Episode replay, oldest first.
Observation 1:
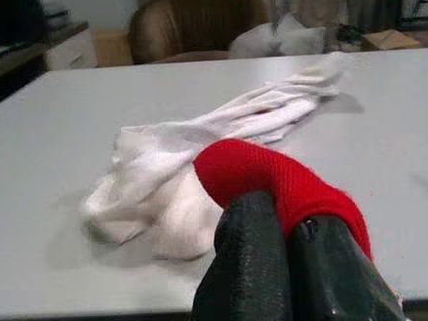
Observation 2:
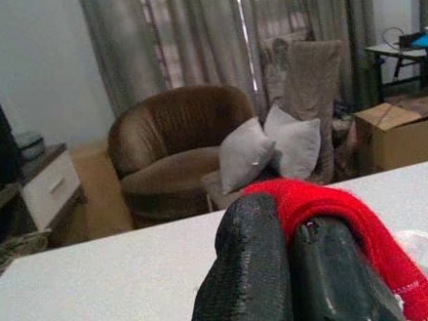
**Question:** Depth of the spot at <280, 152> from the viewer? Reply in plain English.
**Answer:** It's about 136.2 centimetres away.

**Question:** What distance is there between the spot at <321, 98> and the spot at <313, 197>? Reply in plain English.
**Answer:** About 132.6 centimetres apart.

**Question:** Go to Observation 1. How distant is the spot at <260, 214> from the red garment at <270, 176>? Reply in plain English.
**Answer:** My estimate is 1.9 centimetres.

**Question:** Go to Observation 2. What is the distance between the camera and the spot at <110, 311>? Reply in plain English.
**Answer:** About 52.2 centimetres from the camera.

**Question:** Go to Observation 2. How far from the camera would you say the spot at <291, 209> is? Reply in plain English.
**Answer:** Depth: 7.8 centimetres.

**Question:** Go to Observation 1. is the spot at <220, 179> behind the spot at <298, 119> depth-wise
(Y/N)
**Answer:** N

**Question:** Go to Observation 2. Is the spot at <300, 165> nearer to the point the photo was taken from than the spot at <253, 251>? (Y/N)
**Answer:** N

